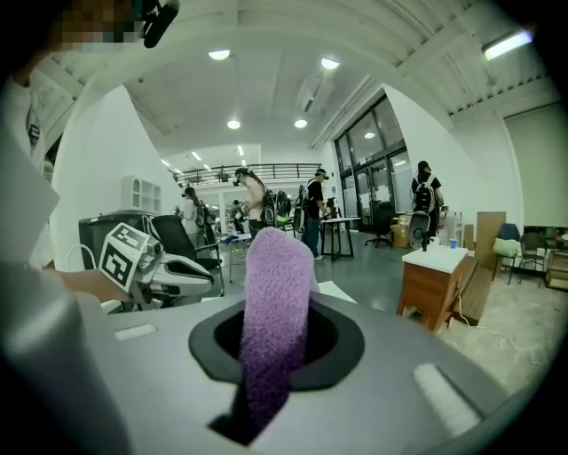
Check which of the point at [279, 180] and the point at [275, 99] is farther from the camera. The point at [279, 180]
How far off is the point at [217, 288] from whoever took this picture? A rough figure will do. Roughly 1.7 m
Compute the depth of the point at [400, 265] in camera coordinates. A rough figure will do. Roughly 1.7 m
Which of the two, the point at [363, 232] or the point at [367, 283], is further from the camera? The point at [363, 232]
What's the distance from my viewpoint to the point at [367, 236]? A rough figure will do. Roughly 3.9 m
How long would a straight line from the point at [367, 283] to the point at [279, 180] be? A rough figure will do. Roughly 5.8 m
